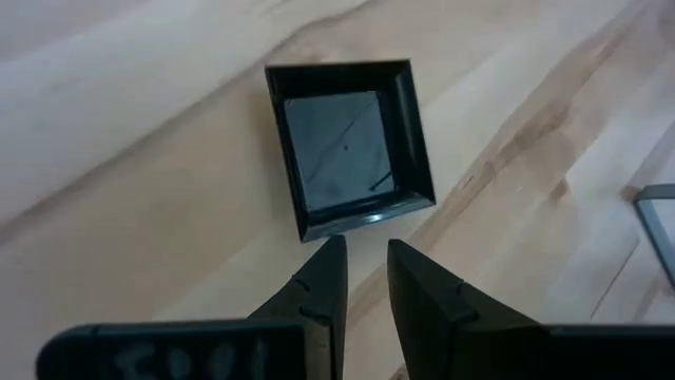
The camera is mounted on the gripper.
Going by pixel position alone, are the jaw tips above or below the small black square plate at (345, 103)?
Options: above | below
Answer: below
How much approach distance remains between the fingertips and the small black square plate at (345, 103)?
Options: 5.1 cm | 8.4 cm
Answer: 5.1 cm
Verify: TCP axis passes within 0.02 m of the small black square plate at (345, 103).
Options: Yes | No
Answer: No
